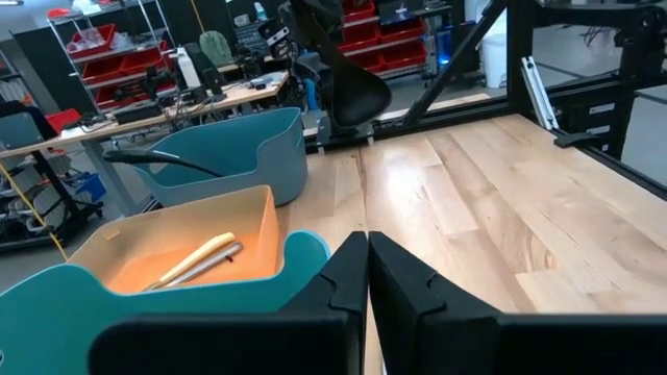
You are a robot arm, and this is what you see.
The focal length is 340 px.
Q1. Which sits further from the lens, the point at [23, 21] or the point at [33, 224]? Format: JSON
A1. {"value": "point at [23, 21]"}

Q2. In this picture, how far from the camera is the point at [441, 108] in meters? No need to be exact. Format: JSON
A2. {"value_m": 0.8}

Q3. Range to the point at [211, 223] in meters? No need to be exact. Format: JSON
A3. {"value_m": 0.5}

Q4. is the point at [91, 218] nearer to camera compared to the point at [97, 28]
Format: JSON
A4. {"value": true}

